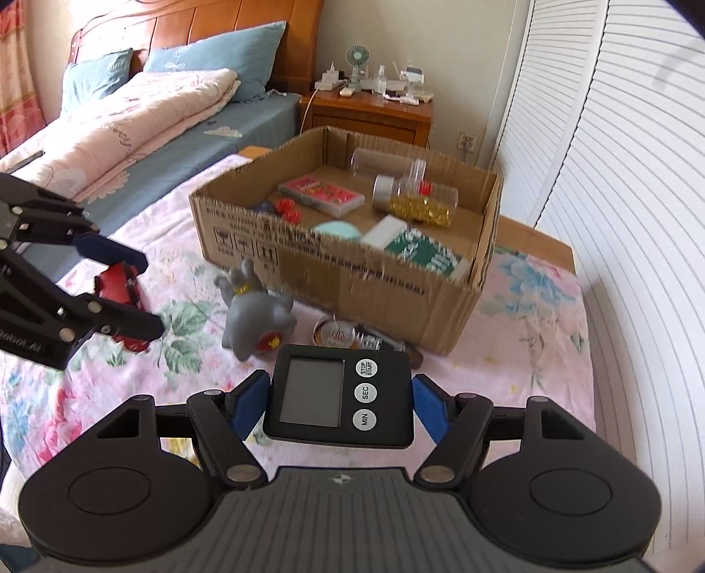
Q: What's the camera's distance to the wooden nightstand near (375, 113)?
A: 98.9 cm
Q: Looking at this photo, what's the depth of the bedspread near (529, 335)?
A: 27.1 cm
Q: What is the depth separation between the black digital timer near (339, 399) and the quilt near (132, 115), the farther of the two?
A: 51.1 cm
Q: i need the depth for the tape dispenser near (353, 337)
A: 25.1 cm
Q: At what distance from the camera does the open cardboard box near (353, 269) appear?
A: 23.0 cm
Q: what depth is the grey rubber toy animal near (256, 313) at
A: 22.3 cm
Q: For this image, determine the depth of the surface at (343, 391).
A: 13.7 cm
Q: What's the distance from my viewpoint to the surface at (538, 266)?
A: 34.4 cm
